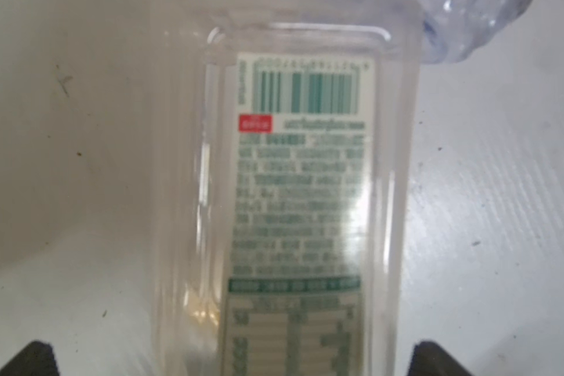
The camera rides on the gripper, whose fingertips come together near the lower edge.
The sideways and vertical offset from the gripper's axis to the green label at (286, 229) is 1.0 cm to the right and 4.1 cm up.
